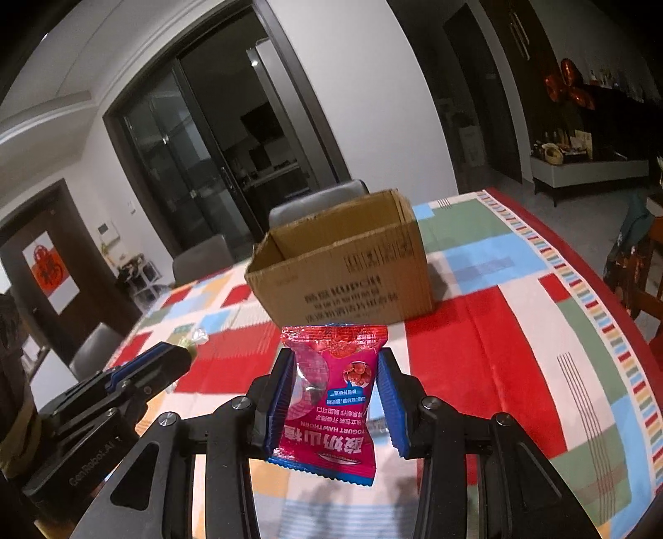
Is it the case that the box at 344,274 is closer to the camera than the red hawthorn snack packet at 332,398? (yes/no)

No

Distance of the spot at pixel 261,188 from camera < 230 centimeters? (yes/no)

No

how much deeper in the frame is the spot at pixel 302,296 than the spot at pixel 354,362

Around 22.2 centimeters

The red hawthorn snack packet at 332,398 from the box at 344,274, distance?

Around 21.5 centimeters

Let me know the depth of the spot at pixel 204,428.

Around 6.8 centimeters

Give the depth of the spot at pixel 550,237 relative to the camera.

Around 35.1 centimeters

